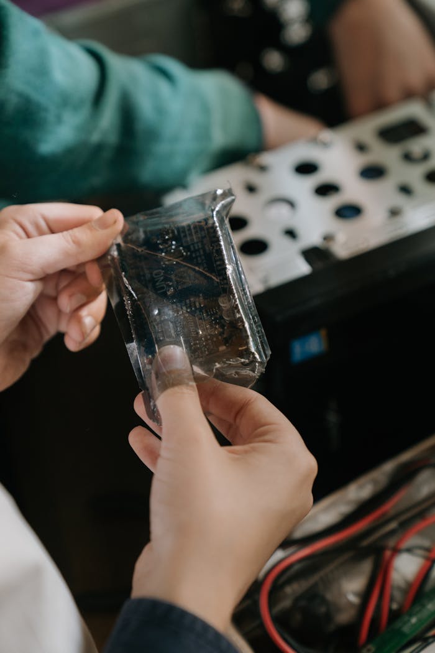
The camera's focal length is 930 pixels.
1. hey which is further back, the point at x=304, y=172 or the sealed plastic pouch
the point at x=304, y=172
2. Hey, which is nearer the camera, the point at x=200, y=510 or the point at x=317, y=162?
the point at x=200, y=510
3. Checking: how far is the point at x=369, y=197 from my camera right now? Roughly is fine.
59 centimeters
4. Measure the sealed plastic pouch at x=186, y=293 to the point at x=200, y=510, straight line. Roughly is fine.
11 centimeters
